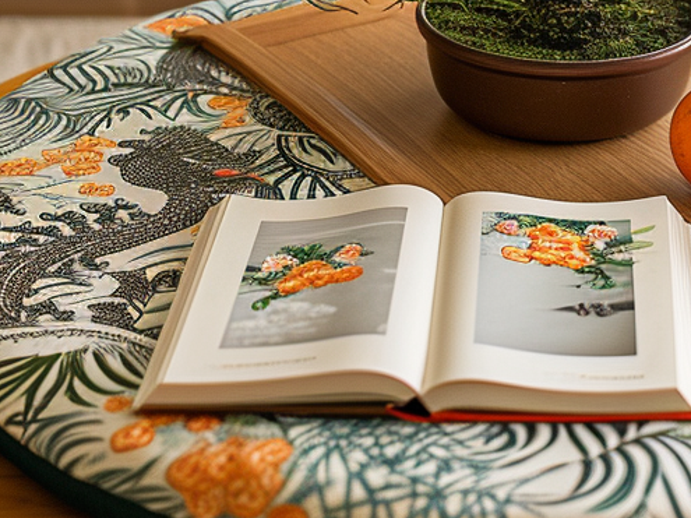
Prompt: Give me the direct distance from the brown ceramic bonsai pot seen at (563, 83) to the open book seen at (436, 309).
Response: 0.24 m

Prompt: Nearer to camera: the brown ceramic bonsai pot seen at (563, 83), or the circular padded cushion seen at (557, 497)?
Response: the circular padded cushion

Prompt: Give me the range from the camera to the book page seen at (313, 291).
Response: 1.42 m

